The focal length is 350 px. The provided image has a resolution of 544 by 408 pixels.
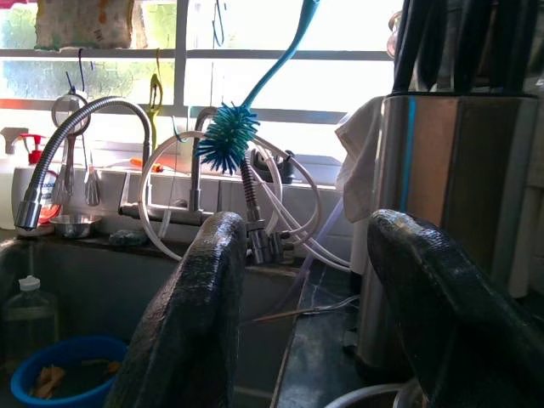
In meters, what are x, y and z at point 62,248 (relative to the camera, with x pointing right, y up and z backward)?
(-0.385, -0.098, -0.618)

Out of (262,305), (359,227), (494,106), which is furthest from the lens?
(262,305)

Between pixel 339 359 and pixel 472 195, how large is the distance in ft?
0.604

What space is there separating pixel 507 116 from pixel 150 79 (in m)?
0.589

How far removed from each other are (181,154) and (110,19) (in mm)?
309

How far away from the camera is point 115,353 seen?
590 mm

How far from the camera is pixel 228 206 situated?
0.595 m

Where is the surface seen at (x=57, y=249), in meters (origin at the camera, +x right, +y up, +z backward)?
(-0.396, -0.100, -0.620)

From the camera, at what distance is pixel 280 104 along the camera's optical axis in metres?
0.610

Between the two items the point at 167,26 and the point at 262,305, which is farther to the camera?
the point at 167,26

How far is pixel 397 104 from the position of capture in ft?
0.884

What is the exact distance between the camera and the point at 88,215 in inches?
25.83

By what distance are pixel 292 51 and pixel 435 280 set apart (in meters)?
0.488

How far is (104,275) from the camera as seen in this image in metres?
0.609

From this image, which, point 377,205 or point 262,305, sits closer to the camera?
point 377,205

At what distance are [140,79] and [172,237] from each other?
316mm

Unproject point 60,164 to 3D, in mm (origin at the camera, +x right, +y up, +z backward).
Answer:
(-416, 62, -663)

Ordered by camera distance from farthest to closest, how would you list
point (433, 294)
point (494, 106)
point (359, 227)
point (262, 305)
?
point (262, 305) → point (359, 227) → point (494, 106) → point (433, 294)

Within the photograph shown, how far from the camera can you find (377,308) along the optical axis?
0.284m

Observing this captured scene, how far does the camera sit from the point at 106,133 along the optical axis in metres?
0.677

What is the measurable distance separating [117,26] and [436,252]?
0.751 metres

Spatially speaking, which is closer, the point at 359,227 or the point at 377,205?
the point at 377,205

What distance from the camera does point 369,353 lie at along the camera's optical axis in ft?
0.946
